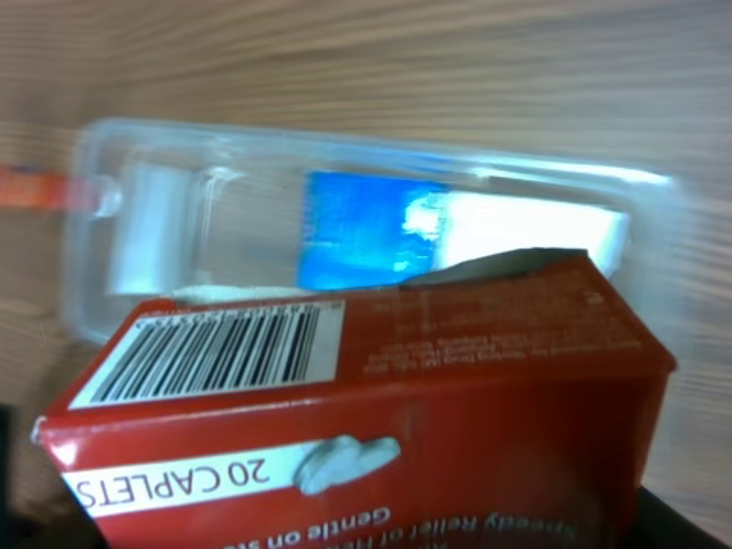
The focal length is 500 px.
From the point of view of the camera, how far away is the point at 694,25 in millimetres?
266

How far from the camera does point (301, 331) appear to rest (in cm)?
7.0

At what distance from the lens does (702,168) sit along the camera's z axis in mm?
269

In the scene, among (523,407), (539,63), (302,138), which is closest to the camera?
(523,407)

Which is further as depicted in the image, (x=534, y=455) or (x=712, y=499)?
(x=712, y=499)

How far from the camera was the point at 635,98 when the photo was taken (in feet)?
0.914

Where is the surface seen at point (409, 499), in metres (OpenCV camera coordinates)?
(0.006, 0.030, 0.067)

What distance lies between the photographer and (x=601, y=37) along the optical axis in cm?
28.3

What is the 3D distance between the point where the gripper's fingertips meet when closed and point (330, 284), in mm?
221

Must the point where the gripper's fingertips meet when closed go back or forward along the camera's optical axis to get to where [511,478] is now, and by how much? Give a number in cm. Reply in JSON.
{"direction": "back", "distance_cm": 2.9}

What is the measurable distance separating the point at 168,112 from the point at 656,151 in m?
0.349

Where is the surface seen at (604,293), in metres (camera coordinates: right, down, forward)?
(0.035, 0.003, 0.071)

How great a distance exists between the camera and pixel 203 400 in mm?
60

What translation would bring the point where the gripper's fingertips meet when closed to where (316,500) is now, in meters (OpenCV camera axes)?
(-0.008, -0.004, -0.029)

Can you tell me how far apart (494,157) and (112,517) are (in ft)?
0.949

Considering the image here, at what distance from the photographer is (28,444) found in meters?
0.475

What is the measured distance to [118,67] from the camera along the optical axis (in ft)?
1.351

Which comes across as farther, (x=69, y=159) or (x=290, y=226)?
(x=69, y=159)

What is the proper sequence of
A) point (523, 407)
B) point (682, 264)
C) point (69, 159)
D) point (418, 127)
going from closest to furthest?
point (523, 407) < point (682, 264) < point (418, 127) < point (69, 159)

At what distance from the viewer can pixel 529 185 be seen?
301 millimetres

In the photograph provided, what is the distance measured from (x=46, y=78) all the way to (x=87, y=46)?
2.14 inches

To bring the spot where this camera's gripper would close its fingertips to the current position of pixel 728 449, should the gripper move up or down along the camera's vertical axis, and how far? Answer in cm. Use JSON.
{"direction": "down", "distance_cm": 6.3}

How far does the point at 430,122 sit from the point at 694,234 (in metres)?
0.169

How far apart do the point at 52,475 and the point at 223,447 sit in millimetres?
517

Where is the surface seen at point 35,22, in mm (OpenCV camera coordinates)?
(-295, -226, 443)

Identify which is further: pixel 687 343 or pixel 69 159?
pixel 69 159

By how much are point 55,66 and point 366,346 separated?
0.500m
